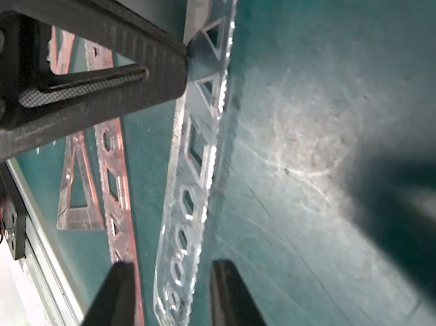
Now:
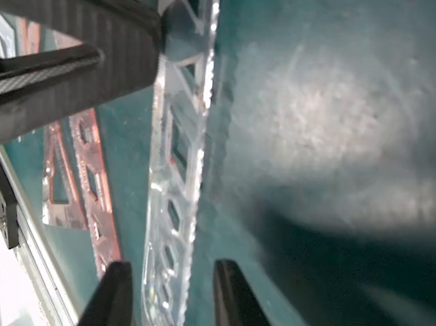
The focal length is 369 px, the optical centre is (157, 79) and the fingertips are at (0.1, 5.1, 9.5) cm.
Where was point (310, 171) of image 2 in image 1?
[295, 158]
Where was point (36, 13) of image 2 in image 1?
[105, 40]
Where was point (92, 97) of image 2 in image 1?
[137, 103]
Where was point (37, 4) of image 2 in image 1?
[107, 33]
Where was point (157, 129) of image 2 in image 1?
[178, 133]
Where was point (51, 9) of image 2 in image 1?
[115, 38]
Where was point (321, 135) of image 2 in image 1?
[302, 131]
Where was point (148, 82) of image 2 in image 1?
[179, 93]
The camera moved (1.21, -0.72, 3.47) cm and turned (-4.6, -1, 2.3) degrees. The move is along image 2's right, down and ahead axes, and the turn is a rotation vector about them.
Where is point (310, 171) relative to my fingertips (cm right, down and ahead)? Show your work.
In image 1: (295, 158)
Lens distortion: small
Without the rotation = (295, 158) rotated by (4.6, 1, -2.3) degrees = (303, 122)
Disparity in y = 122 - 171 = -49 px
Pixels from centre = 122 - 79 = 43 px
Depth = (focal length × move down - pixels from centre × move ahead) / disparity = (369 × (-0.72) - 43 × 3.47) / (-49) = (-265.68 - 149.21) / (-49) = -414.89 / (-49) = 8.5 cm
Right of the camera = (x - centre x) × depth / focal length = (310 - 157) × 8.5 / 369 = 3.5 cm
Down from the camera = (y - centre y) × depth / focal length = (171 - 79) × 8.5 / 369 = 2.1 cm
From the fingertips = (right, down, depth) - fingertips = (3.5, 2.1, 8.5) - (0.1, 5.1, 9.5) = (3.4, -3.0, -1.0) cm
If I closed now, would that point be between the fingertips? no
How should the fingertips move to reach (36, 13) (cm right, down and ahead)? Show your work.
In image 1: (105, 40)
Lens distortion: small
Without the rotation = (105, 40) rotated by (4.6, 1, -2.3) degrees = (109, 12)
Disparity in x = 109 - 36 = 73 px
Pixels from centre = 109 - 157 = -48 px
Depth = (focal length × move right - pixels from centre × move ahead) / disparity = (369 × 1.21 - (-48) × 3.47) / 73 = (446.49 - (-166.56)) / 73 = 613.05 / 73 = 8.4 cm
Right of the camera = (x - centre x) × depth / focal length = (36 - 157) × 8.4 / 369 = -2.8 cm
Down from the camera = (y - centre y) × depth / focal length = (13 - 79) × 8.4 / 369 = -1.5 cm
From the fingertips = (right, down, depth) - fingertips = (-2.8, -1.5, 8.4) - (0.1, 5.1, 9.5) = (-2.9, -6.6, -1.1) cm
If I closed now, would that point be between the fingertips? no
